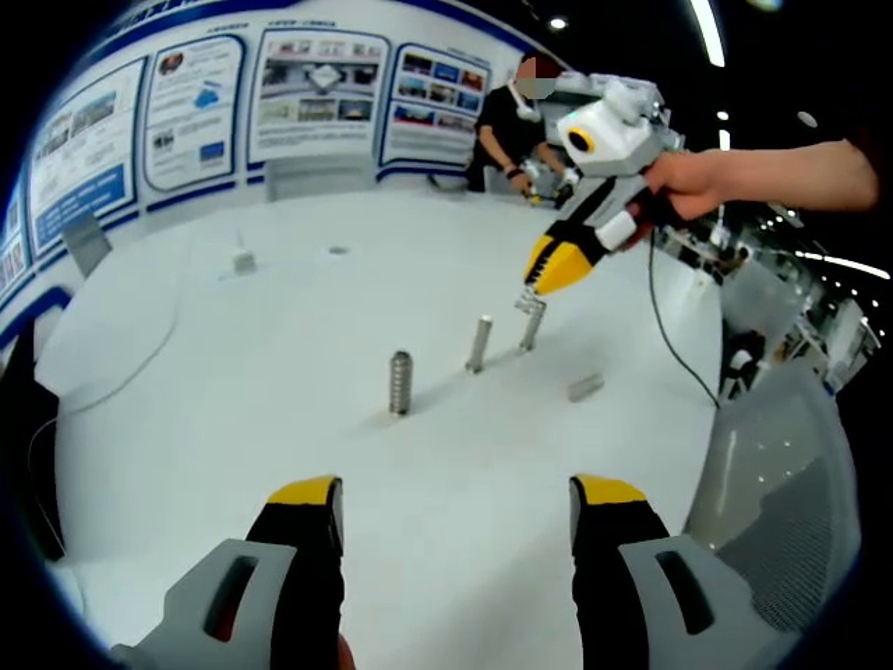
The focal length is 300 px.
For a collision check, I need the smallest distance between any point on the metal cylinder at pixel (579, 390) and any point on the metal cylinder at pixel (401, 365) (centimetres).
15.0
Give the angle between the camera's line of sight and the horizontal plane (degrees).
36
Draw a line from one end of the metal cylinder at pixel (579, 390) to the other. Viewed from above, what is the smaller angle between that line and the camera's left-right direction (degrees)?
27
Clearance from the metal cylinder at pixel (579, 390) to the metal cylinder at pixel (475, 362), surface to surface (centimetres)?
8.7
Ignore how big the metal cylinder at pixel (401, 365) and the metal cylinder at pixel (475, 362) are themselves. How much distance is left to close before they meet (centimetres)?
7.6
